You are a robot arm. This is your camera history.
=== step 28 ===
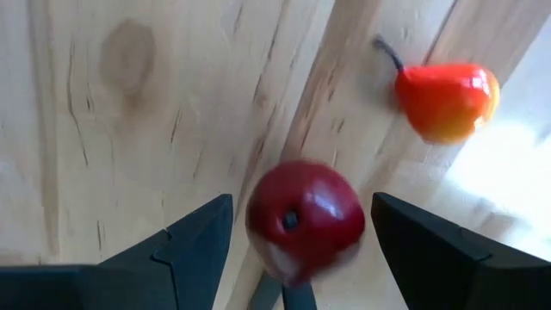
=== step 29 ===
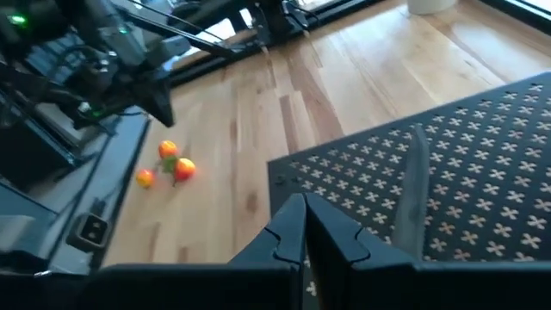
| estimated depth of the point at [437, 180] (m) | 0.172 |
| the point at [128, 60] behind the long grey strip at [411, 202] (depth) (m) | 0.195 |
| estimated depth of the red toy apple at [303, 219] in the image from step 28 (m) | 0.093 |
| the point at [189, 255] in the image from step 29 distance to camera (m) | 0.368 |
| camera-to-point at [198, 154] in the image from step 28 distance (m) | 0.117 |
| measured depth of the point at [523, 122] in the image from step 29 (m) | 0.176 |
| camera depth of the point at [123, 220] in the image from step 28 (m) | 0.126 |
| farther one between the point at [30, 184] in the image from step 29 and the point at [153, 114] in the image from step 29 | point at [30, 184] in the image from step 29 |
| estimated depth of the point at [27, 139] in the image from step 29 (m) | 2.261 |
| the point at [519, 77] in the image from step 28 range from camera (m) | 0.124 |
